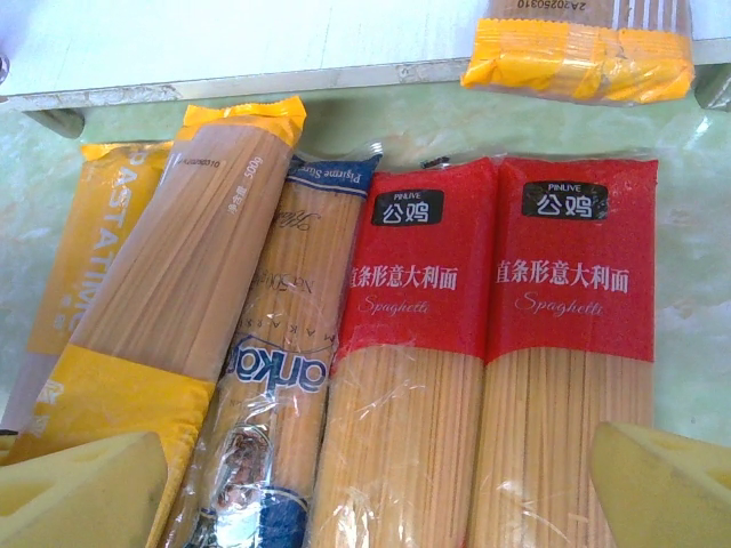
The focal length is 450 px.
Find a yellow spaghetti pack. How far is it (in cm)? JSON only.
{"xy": [610, 51], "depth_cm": 17.1}
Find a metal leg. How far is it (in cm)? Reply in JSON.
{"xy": [62, 120], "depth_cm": 34.6}
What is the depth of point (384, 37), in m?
0.231
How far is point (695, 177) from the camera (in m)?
0.237
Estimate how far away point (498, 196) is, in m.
0.237
